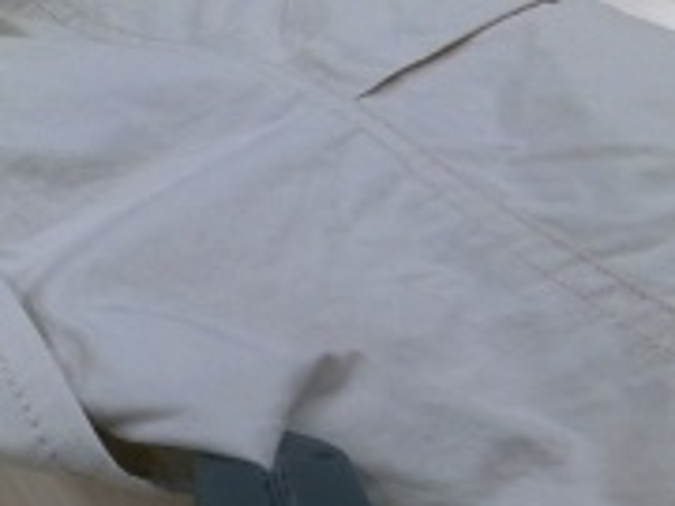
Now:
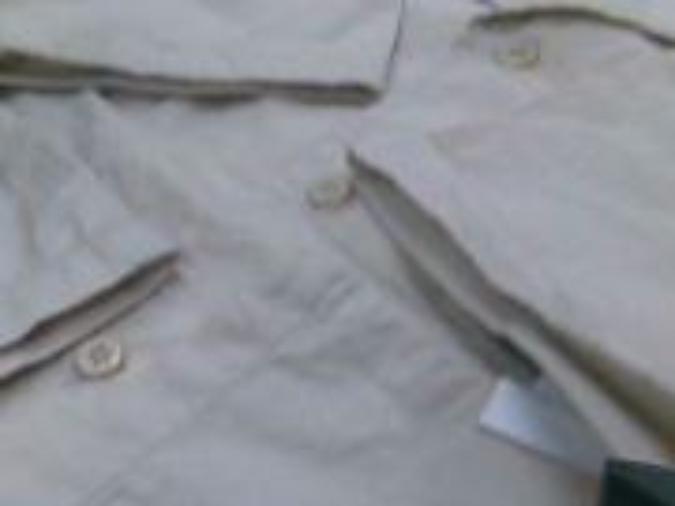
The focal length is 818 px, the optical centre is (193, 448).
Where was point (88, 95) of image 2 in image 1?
out of view
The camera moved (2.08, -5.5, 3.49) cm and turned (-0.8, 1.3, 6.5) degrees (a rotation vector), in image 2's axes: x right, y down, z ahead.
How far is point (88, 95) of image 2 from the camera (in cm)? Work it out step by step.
In image 1: out of view, so can't triangulate
Estimated depth ≈ 23.5 cm
